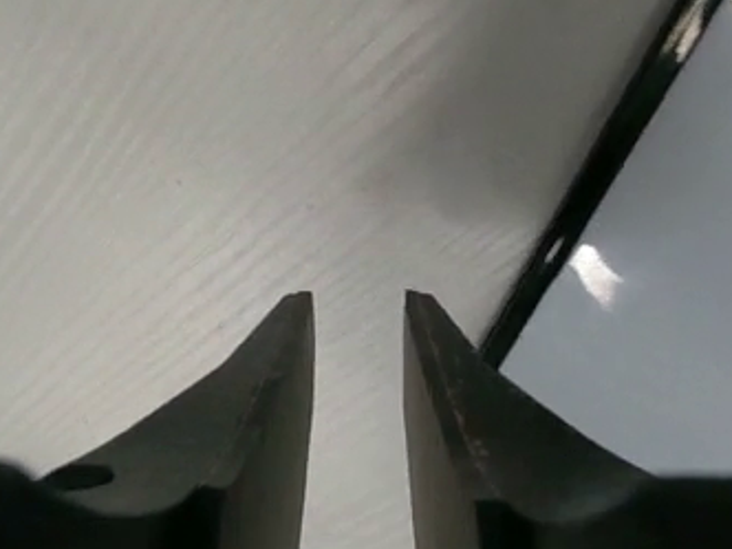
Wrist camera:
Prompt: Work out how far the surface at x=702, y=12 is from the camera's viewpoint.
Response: 13.7 centimetres.

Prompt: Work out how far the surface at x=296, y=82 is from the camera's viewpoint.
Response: 16.5 centimetres.

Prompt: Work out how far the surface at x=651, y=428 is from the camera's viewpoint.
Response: 17.9 centimetres.

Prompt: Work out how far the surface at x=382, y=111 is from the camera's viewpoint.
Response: 16.2 centimetres.

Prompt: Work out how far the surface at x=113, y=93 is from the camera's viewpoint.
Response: 17.8 centimetres.

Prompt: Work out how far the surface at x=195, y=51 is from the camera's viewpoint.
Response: 16.8 centimetres.

